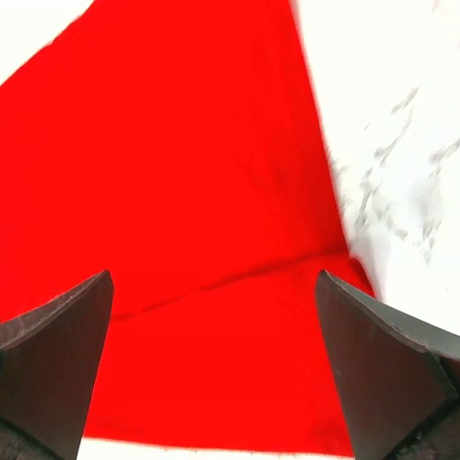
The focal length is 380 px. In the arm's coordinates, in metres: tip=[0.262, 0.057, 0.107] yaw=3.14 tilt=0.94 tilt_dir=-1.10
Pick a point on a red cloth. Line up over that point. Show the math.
Red cloth: pixel (149, 150)
Spot straight below the gripper: (296, 256)
Gap right in the image ≈ -0.112 m
Gap up in the image ≈ 0.073 m
Image right, in the arm's axes = (cos(yaw), sin(yaw)) = (cos(3.14), sin(3.14)) = (-1.000, 0.002)
Image up, in the arm's axes = (-sin(yaw), cos(yaw)) = (-0.002, -1.000)
Move = gap right × image right + gap up × image up = -0.112 × (-1.000, 0.002) + 0.073 × (-0.002, -1.000) = (0.112, -0.073) m
Target = tip + move = (0.262, 0.057) + (0.112, -0.073) = (0.374, -0.016) m
Length of the move = √(0.112² + (-0.073)²) = 0.134 m
Lined up before the move (within 0.02 m)? 0.134 ≥ 0.02, so no
